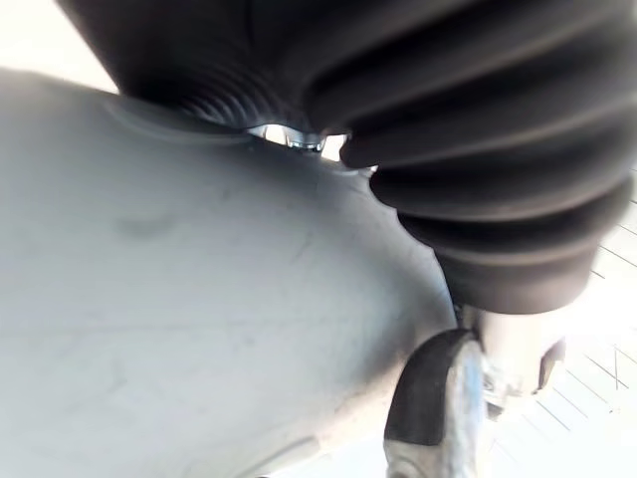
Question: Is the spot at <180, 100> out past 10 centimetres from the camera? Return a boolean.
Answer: false

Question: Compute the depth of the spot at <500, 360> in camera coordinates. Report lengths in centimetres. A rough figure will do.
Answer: About 9 centimetres.

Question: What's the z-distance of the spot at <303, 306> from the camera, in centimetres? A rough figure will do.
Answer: Roughly 8 centimetres.

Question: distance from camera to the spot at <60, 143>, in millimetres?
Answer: Somewhere near 61 millimetres.

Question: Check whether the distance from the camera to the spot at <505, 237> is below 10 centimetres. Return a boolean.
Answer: true

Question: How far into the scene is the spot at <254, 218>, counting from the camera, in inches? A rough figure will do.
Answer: About 3 inches from the camera.

